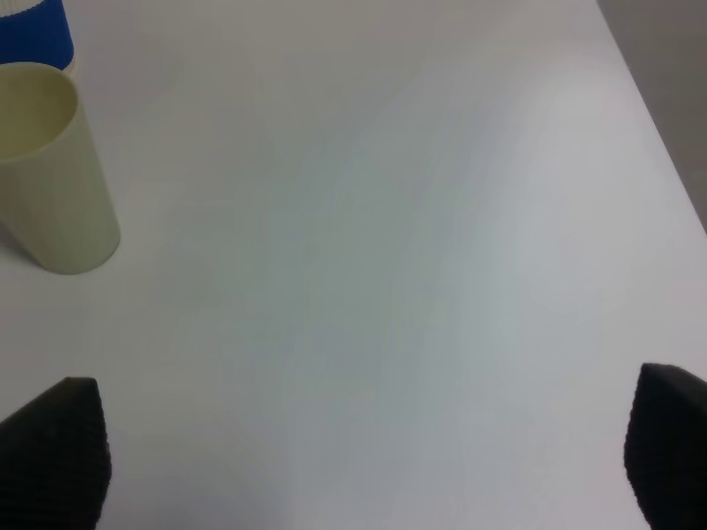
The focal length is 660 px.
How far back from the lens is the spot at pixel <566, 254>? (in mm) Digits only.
419
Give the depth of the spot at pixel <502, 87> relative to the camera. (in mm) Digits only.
519
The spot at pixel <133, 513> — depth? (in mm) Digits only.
315
